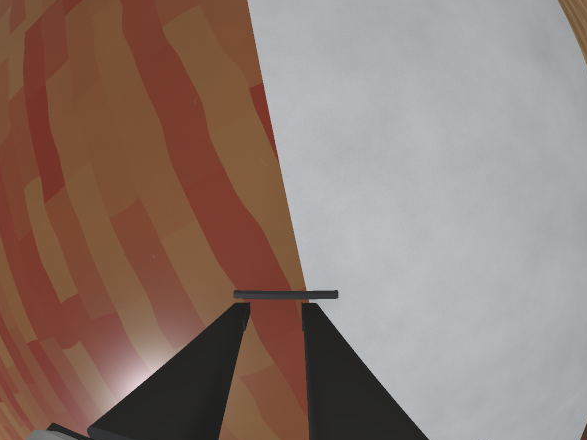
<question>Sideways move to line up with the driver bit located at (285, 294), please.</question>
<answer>right: 0.5 centimeters</answer>
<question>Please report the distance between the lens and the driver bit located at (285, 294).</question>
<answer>13.0 centimeters</answer>
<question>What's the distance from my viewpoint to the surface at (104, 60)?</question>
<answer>13.5 centimeters</answer>
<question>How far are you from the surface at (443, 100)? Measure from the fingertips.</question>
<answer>13.0 centimeters</answer>
